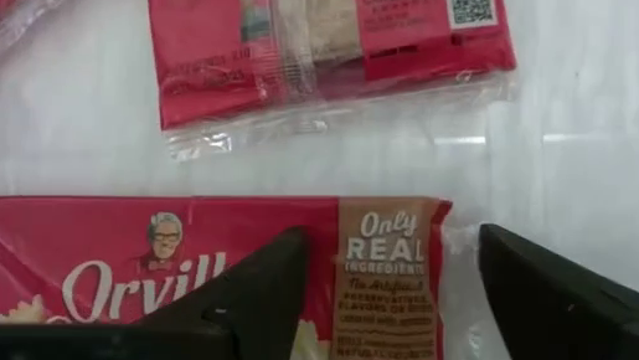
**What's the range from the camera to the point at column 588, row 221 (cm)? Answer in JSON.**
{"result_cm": 9.8}

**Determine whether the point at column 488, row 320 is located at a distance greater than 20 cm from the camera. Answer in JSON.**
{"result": false}

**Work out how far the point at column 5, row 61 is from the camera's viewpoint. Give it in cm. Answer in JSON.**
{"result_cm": 14.1}

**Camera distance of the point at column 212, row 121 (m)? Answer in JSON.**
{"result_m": 0.121}

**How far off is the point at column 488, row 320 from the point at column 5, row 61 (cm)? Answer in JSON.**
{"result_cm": 17.1}

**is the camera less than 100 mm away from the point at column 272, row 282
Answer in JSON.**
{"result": true}

